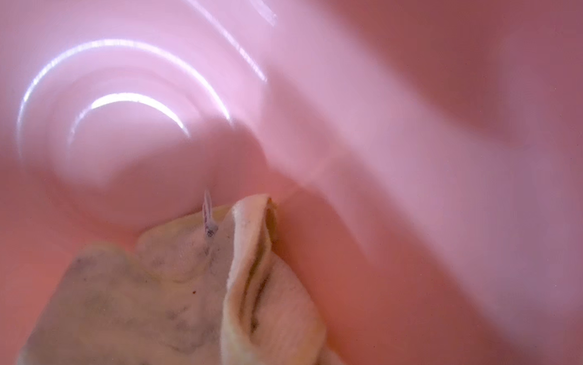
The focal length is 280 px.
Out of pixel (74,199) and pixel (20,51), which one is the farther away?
pixel (74,199)
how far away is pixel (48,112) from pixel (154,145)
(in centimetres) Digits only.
3.9
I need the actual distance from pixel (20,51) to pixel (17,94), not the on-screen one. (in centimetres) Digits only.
1.6
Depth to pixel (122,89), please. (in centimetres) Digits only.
9.9
